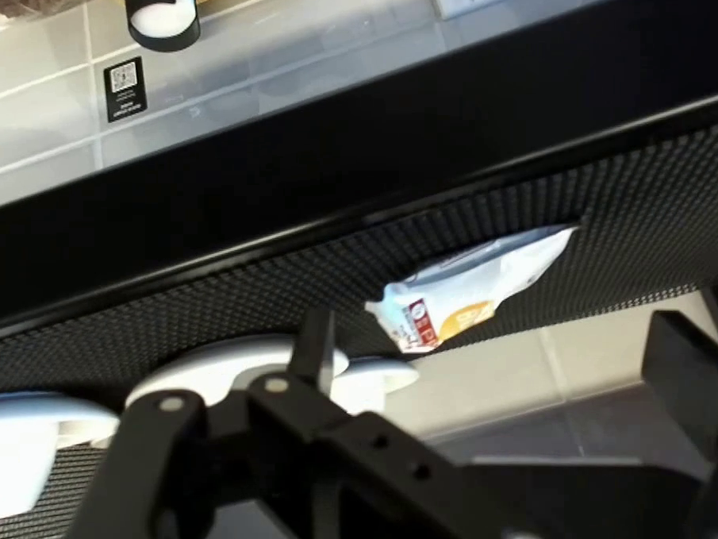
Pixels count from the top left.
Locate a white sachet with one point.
column 481, row 286

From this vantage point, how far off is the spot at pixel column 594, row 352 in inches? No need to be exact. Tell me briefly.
Approximately 18in.

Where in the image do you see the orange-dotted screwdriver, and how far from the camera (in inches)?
This photo doesn't show any orange-dotted screwdriver.

